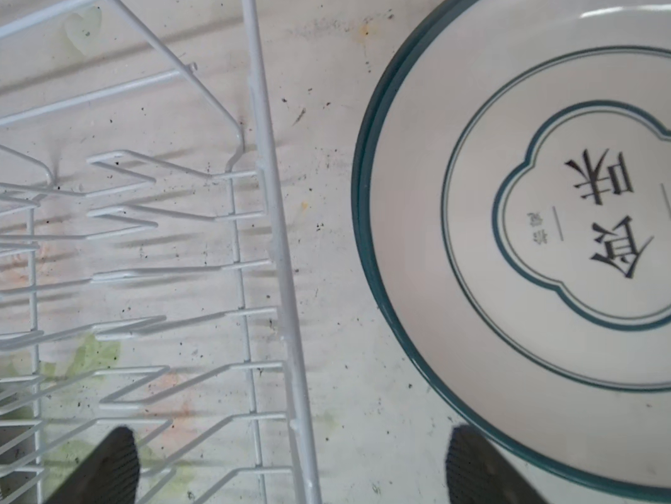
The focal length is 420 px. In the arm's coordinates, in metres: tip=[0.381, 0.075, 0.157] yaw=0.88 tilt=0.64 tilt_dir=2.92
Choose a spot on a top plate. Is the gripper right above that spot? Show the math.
Top plate: at (634, 163)
Going straight down, the gripper lands at: (372, 333)
Offset right in the picture: about 0.113 m
Offset up in the picture: about 0.075 m
Picture right, in the arm's axes = (cos(yaw), sin(yaw)) = (cos(0.88), sin(0.88)) = (0.637, 0.771)
Picture up, in the arm's axes = (-sin(yaw), cos(yaw)) = (-0.771, 0.637)
Move = offset right * picture right + offset up * picture up = 0.113 * (0.637, 0.771) + 0.075 * (-0.771, 0.637) = (0.014, 0.135) m
Target = tip + move = (0.381, 0.075) + (0.014, 0.135) = (0.395, 0.210) m
Length of the move = sqrt(0.014^2 + 0.135^2) = 0.136 m
Lined up (within 0.02 m)? 0.136 >= 0.02, so no
